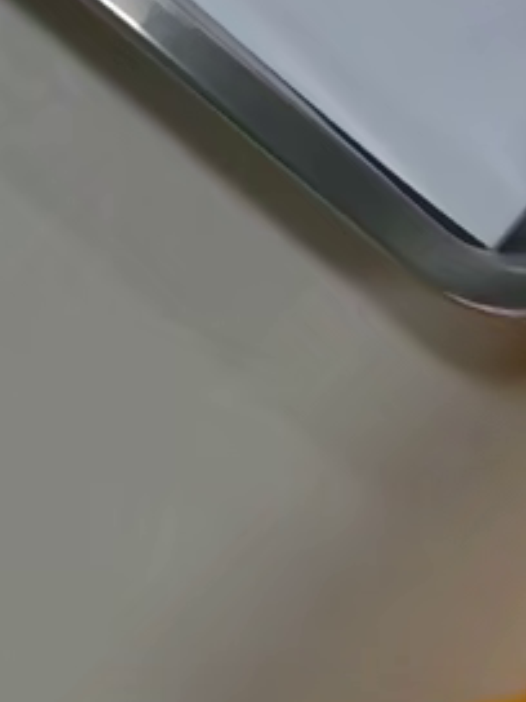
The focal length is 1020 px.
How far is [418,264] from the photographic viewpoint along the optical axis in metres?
0.25

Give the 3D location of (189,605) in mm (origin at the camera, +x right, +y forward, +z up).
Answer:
(-18, 250, -64)

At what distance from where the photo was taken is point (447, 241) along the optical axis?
25.3 cm

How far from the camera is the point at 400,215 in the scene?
0.25 m

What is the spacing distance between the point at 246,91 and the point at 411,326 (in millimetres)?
69

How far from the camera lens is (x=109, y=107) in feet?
0.84

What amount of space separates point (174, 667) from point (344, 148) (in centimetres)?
13.4

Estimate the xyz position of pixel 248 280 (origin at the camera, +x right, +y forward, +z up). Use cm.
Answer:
(-0.4, 25.7, 1.7)

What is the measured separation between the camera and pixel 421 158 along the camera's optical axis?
26.1cm

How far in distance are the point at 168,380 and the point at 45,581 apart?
0.194 feet

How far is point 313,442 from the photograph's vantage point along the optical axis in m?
0.25

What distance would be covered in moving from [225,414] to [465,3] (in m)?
0.12

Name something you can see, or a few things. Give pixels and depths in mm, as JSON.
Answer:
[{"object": "metal tray", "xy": [174, 42], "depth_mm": 254}]

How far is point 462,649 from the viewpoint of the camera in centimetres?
25.6

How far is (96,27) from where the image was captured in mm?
257
